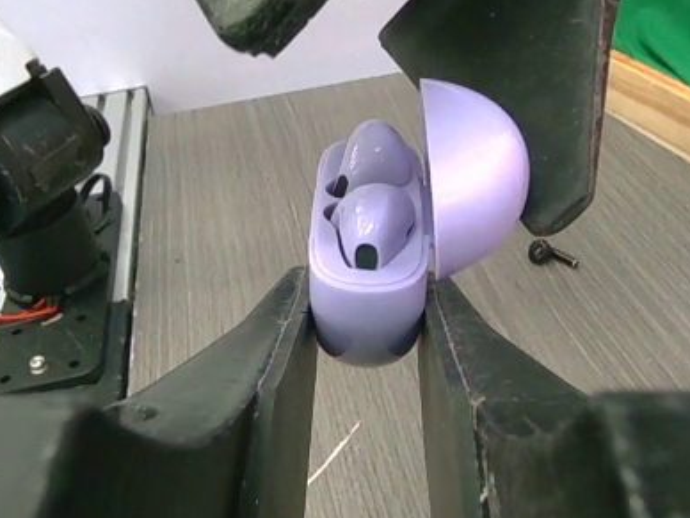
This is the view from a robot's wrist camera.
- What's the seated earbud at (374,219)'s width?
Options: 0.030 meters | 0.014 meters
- 0.014 meters
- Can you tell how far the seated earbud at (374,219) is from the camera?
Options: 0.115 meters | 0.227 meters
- 0.115 meters
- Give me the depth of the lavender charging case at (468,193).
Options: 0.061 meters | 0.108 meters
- 0.108 meters
